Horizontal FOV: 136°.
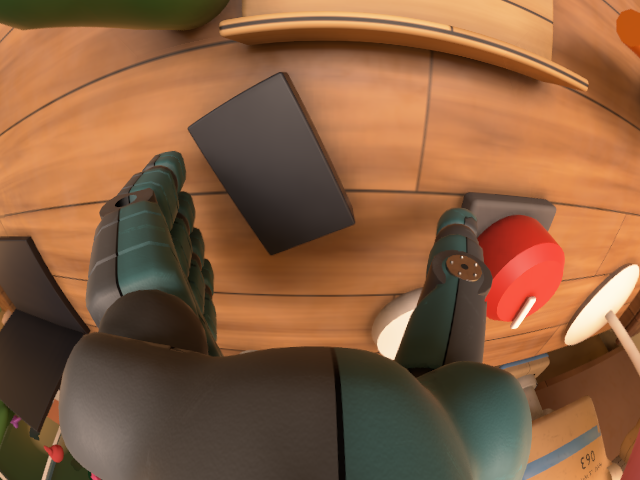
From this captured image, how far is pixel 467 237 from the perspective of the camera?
0.443 feet

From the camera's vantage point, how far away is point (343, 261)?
25.5 cm

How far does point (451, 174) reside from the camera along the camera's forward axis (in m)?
0.202

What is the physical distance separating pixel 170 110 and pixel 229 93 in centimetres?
5.2

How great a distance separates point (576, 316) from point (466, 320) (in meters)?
0.485

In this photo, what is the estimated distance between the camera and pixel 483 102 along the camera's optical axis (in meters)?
0.165

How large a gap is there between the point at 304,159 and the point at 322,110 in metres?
0.041

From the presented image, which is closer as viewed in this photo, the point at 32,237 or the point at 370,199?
the point at 370,199

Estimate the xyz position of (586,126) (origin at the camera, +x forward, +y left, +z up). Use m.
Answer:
(0.159, -0.267, 0.114)

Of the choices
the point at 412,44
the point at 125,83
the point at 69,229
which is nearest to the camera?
the point at 412,44

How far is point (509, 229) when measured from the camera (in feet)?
0.602

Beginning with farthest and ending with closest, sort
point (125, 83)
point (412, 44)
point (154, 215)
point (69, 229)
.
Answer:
point (69, 229)
point (125, 83)
point (412, 44)
point (154, 215)

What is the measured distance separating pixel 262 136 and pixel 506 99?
7.59 inches

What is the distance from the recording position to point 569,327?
1.103 feet

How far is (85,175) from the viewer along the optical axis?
19.8 cm

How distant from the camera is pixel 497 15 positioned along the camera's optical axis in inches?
4.50

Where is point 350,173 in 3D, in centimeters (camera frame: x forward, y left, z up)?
(20.5, -2.4, 5.2)

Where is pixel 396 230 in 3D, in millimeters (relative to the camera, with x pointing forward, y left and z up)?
(234, -68, 8)

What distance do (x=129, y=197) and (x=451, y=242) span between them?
6.10 inches

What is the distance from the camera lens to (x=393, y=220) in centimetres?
22.8

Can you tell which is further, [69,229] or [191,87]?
[69,229]

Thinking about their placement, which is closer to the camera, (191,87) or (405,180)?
(191,87)
